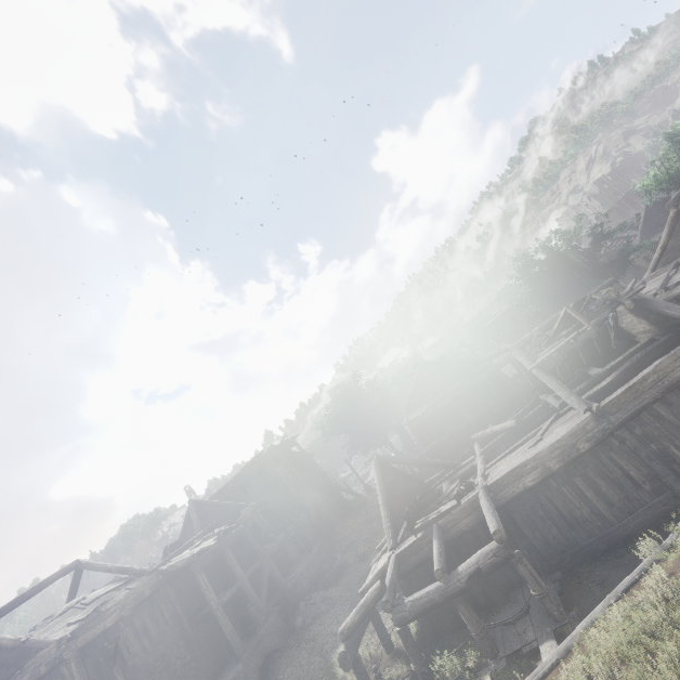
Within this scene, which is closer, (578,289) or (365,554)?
(365,554)

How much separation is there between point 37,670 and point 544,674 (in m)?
19.6

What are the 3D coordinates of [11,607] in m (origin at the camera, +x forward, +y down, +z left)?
(16.80, 12.98, 15.89)

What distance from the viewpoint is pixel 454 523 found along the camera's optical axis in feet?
42.4

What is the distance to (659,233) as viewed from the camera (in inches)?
1497

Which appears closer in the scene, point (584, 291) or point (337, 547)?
point (337, 547)

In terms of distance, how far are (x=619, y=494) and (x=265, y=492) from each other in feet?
91.5

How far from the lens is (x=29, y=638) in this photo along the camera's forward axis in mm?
14726

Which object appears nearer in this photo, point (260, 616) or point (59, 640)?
point (59, 640)

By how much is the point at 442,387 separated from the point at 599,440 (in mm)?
20226

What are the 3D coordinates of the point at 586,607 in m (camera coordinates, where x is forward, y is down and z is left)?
(9.74, 7.52, -6.89)

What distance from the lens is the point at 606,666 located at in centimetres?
446

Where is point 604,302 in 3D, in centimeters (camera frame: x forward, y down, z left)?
(1443, -153, -1102)

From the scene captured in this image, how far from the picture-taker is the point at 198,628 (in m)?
18.4

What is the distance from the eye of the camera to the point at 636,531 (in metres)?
10.8

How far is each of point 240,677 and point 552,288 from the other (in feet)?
116

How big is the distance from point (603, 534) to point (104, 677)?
19990mm

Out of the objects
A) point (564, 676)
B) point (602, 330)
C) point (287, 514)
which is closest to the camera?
point (564, 676)

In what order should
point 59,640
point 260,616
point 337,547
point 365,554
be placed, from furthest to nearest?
point 337,547, point 365,554, point 260,616, point 59,640

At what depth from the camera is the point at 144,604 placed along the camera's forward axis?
17.3m

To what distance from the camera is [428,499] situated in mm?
17854

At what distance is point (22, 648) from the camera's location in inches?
575

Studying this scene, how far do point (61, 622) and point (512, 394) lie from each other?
98.9ft
